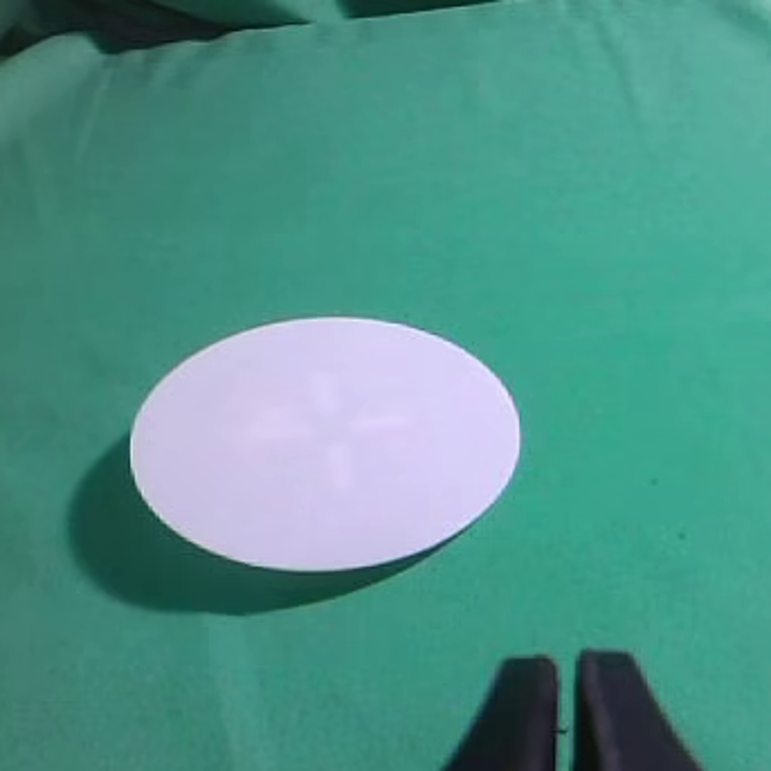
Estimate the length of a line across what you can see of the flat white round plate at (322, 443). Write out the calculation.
Physical size ~ 11.9 cm
Edges: (131, 443), (520, 443)
Size in the image = 520 - 131 = 389 px
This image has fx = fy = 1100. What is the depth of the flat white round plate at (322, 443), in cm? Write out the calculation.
Distance from the camera = focal length * physical size / size in the image = 1100 * 11.9 / 389 = 33.7 cm
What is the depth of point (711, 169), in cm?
48.6
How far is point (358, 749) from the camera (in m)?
0.267
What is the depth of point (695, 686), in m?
0.274
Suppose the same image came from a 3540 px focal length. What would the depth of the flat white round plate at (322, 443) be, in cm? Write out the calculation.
Distance from the camera = focal length * physical size / size in the image = 3540 * 11.9 / 389 = 108.3 cm
